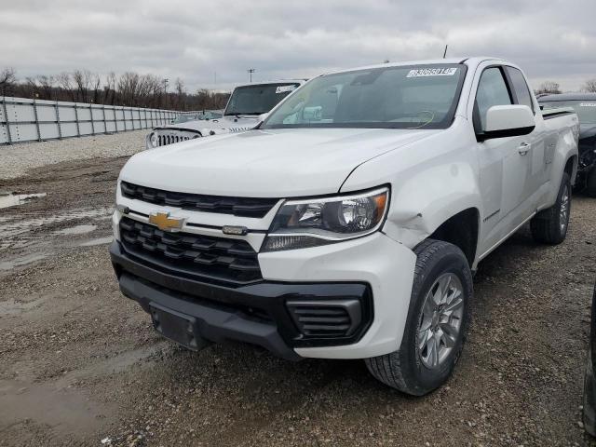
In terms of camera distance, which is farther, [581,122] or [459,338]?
[581,122]

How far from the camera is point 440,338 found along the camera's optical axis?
2648 mm

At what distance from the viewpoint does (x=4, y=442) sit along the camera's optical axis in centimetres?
239

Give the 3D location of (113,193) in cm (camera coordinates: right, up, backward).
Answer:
(-372, 61, -962)

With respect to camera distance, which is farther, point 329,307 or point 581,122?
point 581,122

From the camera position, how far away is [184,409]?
2.60 m

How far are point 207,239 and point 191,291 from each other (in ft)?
0.89

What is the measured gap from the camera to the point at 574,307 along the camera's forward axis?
3.68 m

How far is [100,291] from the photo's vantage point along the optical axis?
4.25 m

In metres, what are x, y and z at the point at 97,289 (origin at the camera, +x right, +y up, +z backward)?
(-1.81, -0.59, -4.31)

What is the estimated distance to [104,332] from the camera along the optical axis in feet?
11.5

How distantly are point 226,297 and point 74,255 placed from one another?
12.5 feet

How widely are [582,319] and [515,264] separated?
1240 millimetres

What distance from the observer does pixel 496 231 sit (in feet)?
11.1

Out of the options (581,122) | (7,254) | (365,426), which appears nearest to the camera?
(365,426)

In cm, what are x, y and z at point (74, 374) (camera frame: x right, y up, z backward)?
(-140, -94, -298)

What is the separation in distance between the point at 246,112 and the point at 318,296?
7.83 metres

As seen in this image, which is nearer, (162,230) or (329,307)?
(329,307)

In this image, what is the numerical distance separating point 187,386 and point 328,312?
1236 millimetres

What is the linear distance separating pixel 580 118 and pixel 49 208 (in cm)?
941

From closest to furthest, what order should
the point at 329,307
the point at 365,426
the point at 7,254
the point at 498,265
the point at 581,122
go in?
the point at 329,307
the point at 365,426
the point at 498,265
the point at 7,254
the point at 581,122

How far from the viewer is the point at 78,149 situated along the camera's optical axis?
22.7 meters

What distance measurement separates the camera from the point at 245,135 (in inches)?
131
